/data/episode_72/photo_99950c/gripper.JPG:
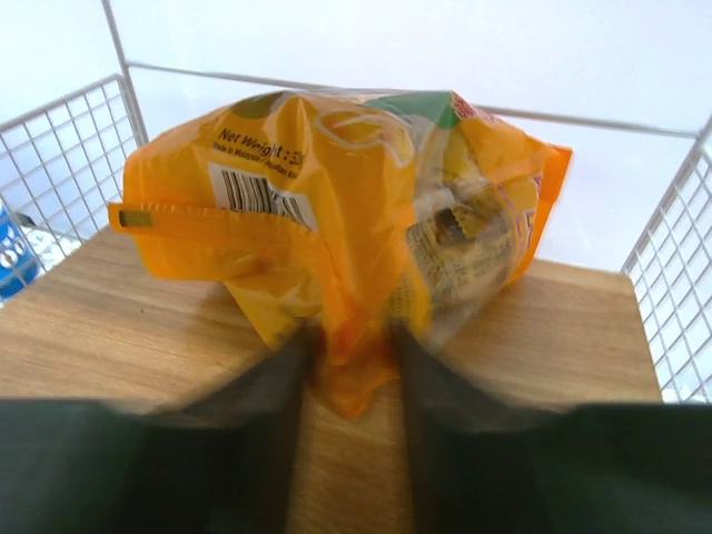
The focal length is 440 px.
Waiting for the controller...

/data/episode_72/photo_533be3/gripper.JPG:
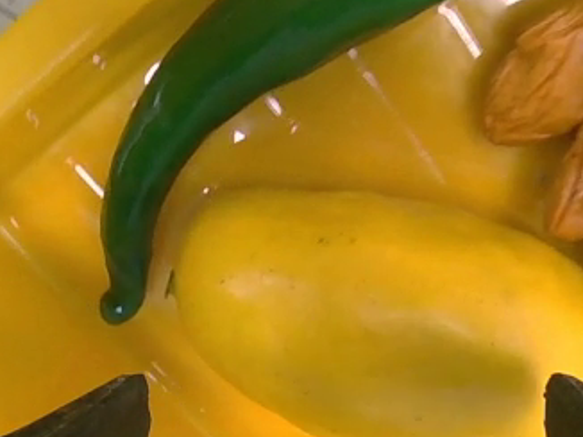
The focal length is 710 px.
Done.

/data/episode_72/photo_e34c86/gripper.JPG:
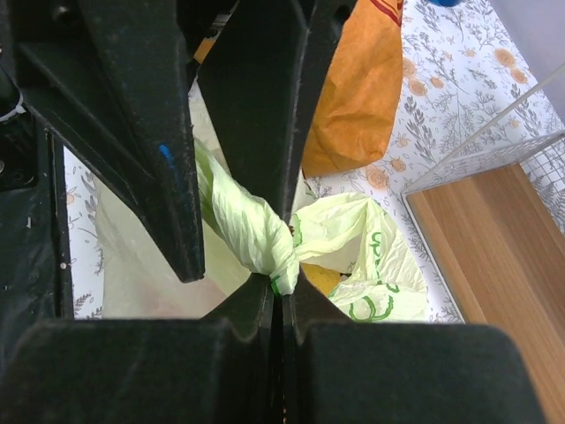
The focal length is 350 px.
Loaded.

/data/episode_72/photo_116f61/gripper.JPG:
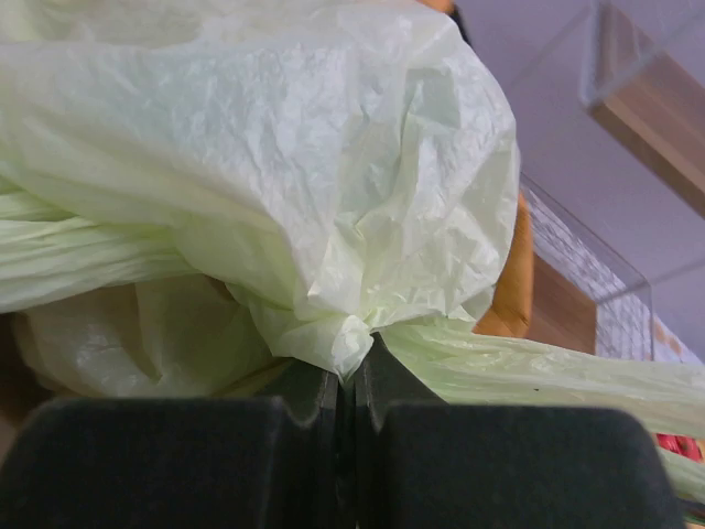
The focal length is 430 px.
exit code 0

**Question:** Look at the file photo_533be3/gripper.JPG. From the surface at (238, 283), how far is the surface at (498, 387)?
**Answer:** Just about 64 millimeters.

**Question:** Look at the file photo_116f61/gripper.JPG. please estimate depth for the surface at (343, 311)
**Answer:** The depth is 100 millimeters.

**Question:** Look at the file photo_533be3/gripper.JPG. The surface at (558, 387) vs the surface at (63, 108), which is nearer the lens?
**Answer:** The surface at (558, 387), I think.

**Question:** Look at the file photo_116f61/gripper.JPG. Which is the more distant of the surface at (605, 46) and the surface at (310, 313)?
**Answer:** The surface at (605, 46), I'd say.

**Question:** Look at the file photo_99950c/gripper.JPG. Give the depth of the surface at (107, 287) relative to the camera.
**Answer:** 214 millimeters.

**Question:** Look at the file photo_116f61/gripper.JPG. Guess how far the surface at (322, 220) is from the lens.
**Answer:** The surface at (322, 220) sits about 103 millimeters away.

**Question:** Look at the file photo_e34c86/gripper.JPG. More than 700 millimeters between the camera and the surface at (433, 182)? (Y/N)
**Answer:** N

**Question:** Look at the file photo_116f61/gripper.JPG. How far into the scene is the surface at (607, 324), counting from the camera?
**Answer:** I'd estimate 585 millimeters.

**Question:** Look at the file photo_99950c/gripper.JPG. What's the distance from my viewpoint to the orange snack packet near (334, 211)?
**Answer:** 121 millimeters from the camera.

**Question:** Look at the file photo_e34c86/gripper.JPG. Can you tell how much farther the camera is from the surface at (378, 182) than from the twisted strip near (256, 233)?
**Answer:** 320 millimeters more distance.

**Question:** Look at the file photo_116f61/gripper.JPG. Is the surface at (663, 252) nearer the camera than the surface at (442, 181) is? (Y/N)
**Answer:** N

